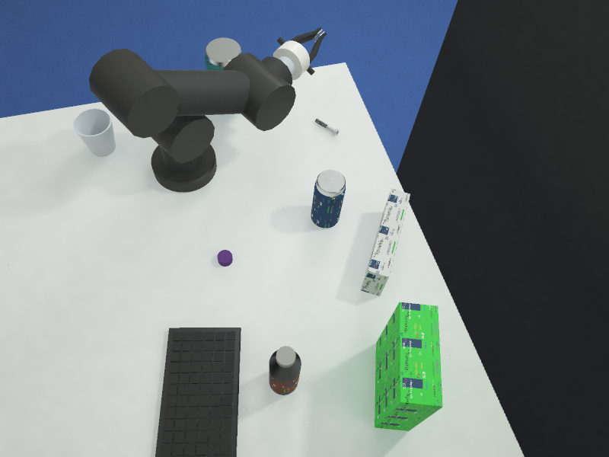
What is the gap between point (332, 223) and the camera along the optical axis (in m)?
1.068

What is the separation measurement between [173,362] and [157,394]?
0.059 metres

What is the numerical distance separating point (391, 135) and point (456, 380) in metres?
1.542

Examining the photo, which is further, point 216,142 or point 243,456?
point 216,142

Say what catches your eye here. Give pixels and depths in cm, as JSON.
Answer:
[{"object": "jar", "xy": [328, 198], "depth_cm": 98.6}, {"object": "keyboard", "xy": [200, 393], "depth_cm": 89.1}, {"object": "box", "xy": [385, 243], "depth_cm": 97.4}]

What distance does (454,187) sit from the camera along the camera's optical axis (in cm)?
149.9

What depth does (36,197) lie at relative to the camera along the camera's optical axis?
42.62 inches

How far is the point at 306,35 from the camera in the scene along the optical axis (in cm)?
112.5

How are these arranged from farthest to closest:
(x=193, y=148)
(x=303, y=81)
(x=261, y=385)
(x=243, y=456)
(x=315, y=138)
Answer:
(x=303, y=81) > (x=315, y=138) > (x=193, y=148) > (x=261, y=385) > (x=243, y=456)

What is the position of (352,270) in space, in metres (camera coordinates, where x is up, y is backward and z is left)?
(-0.084, -1.041, -0.097)

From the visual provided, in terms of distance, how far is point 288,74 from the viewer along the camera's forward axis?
1027 millimetres

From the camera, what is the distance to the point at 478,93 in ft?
4.203

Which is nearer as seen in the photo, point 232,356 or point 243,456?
point 243,456

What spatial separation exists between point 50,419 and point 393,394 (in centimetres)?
56.9

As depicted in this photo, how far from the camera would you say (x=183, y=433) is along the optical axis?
855 millimetres

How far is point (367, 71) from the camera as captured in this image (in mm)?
2510

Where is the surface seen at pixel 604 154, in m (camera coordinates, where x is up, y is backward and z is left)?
(0.132, -0.936, -0.540)

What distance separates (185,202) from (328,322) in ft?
1.294
